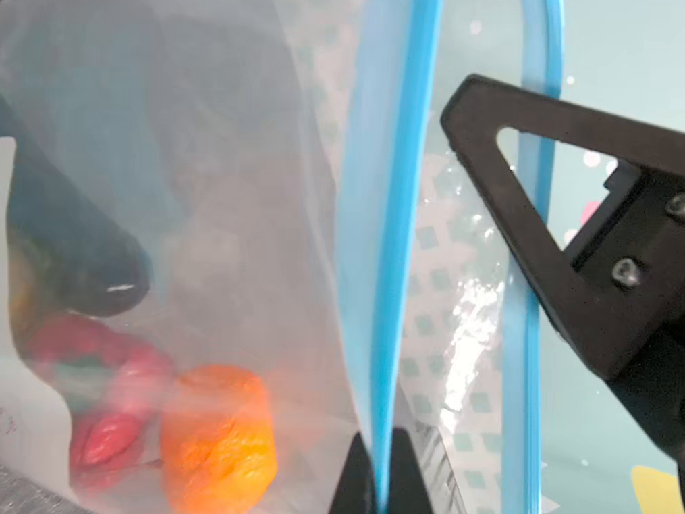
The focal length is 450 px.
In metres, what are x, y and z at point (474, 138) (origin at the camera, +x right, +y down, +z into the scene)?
(0.036, -0.031, 0.118)

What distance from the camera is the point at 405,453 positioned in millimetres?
81

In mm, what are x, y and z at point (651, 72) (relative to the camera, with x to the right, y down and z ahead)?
(331, -184, 440)

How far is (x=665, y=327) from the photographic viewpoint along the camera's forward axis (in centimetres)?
11.5

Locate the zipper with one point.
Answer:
(410,88)

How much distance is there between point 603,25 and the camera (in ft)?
1.477

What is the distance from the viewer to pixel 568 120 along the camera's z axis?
0.113 m

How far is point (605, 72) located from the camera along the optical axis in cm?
46.2

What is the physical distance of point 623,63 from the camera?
1.479 feet

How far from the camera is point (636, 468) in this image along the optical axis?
0.583 metres

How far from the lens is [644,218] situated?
0.388ft
